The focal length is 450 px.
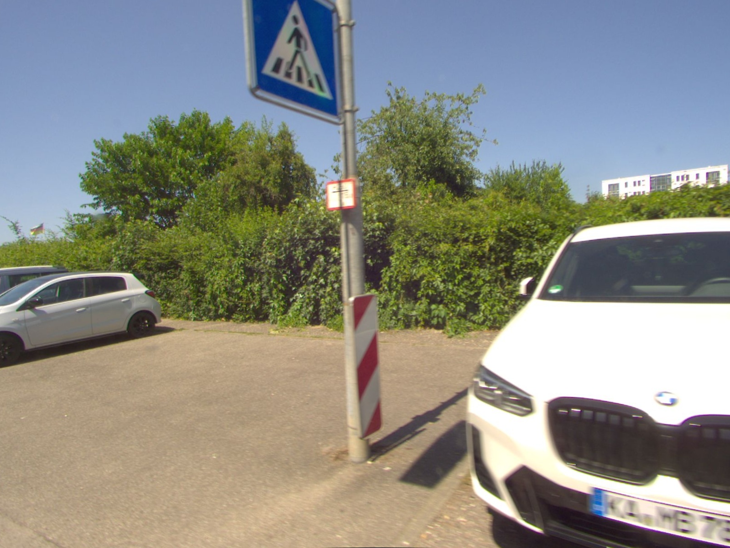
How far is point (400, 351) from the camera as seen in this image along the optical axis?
684cm

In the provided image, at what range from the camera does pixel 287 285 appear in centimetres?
1045

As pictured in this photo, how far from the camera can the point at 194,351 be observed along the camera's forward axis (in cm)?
786

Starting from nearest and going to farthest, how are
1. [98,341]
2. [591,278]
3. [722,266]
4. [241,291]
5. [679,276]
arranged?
[722,266], [591,278], [679,276], [98,341], [241,291]

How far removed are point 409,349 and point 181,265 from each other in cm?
841

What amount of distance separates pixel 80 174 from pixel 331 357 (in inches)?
981

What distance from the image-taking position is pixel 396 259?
910 cm

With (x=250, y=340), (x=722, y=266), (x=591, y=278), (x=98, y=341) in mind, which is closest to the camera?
(x=722, y=266)

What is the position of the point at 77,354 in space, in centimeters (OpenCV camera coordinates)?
(-520, 140, 820)

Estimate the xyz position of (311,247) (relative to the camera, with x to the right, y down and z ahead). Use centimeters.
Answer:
(-116, -55, 979)

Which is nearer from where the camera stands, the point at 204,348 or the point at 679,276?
the point at 679,276

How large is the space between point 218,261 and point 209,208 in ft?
25.9

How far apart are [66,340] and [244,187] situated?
717 cm

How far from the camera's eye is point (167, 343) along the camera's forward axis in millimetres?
8691

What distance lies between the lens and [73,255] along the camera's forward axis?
623 inches

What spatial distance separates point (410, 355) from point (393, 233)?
323 cm

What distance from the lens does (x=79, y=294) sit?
918 cm

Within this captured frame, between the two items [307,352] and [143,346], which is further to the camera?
[143,346]

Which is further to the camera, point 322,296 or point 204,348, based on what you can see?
point 322,296

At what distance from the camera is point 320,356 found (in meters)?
6.81

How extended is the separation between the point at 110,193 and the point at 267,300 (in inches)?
659

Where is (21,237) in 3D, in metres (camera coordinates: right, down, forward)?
(-15.30, -1.57, 20.33)

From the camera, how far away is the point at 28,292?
827 cm
